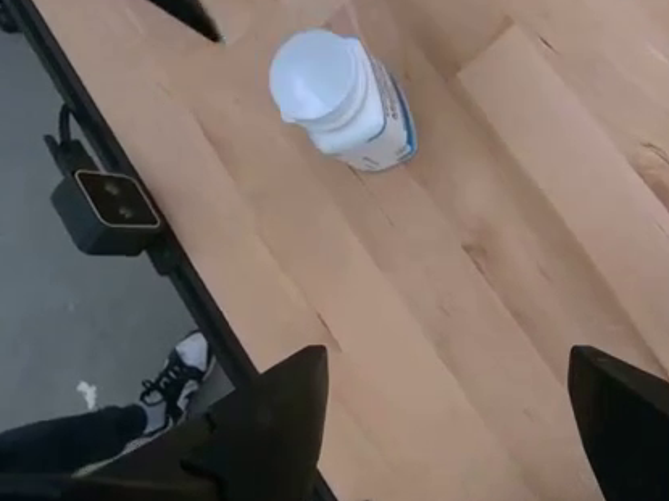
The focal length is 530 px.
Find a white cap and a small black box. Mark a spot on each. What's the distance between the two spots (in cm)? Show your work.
White cap: pixel (315, 60), depth ≈ 21.6 cm
Small black box: pixel (99, 200), depth ≈ 30.7 cm
Gap across the image ≈ 15.0 cm
Depth gap = 30.7 - 21.6 = 9.1 cm
Total distance = √(gap across the image² + depth gap²) = √(15.0² + 9.1²) = 17.5 cm
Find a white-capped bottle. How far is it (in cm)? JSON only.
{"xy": [336, 92], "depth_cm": 21.3}
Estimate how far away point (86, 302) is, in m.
1.437
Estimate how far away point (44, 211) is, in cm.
148.7
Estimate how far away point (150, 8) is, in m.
0.352
